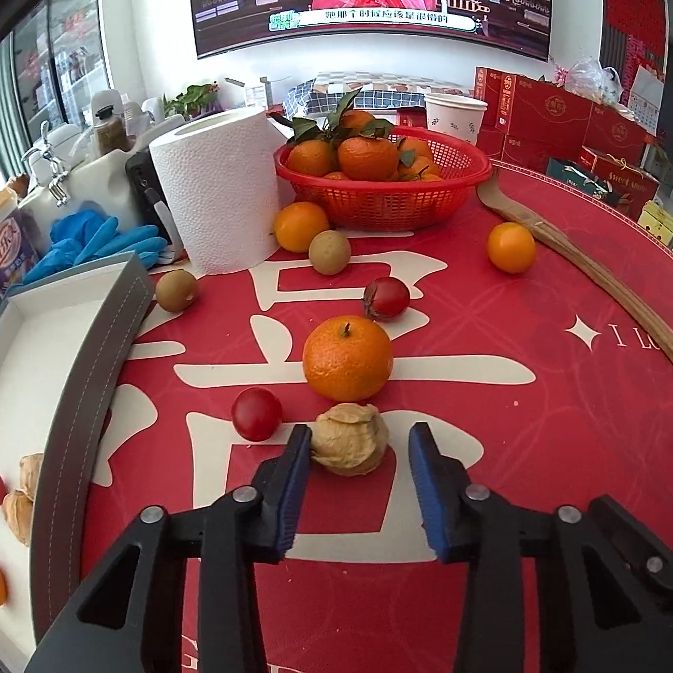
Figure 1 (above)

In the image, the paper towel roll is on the left.
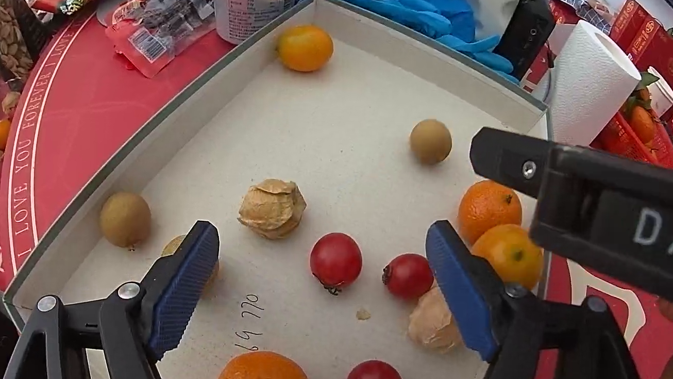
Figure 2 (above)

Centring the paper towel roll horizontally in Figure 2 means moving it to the left.
